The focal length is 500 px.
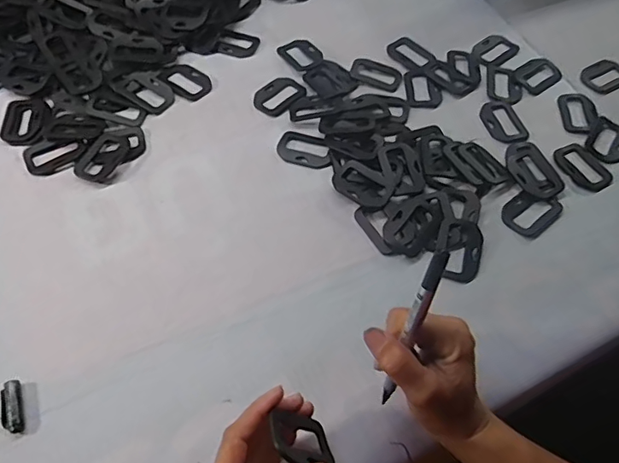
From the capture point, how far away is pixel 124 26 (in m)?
0.624

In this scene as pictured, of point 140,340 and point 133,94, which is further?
point 133,94

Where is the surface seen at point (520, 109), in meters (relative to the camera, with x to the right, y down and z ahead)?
(0.245, -0.142, 0.575)

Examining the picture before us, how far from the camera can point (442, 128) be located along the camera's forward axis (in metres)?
0.560

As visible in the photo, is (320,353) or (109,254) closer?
(320,353)

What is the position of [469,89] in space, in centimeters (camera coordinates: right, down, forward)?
(19.1, -17.0, 59.6)

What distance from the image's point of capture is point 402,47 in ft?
2.097

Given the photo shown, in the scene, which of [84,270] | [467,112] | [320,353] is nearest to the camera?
[320,353]

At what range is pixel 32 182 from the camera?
519 mm

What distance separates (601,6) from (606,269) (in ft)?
1.628

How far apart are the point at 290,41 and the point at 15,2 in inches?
13.13

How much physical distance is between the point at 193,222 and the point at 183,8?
29.4 centimetres

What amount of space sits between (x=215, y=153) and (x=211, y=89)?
10.1cm

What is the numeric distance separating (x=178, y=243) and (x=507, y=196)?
333mm

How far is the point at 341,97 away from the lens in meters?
0.582

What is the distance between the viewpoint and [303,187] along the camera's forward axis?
0.517 m

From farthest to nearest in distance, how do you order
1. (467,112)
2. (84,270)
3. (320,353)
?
(467,112), (84,270), (320,353)

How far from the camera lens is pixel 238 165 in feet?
1.752

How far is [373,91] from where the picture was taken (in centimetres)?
59.2

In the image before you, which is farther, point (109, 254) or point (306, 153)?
point (306, 153)

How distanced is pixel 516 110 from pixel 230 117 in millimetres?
330

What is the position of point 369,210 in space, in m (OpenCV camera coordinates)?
(0.060, -0.021, 0.497)

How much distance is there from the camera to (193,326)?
43.3cm
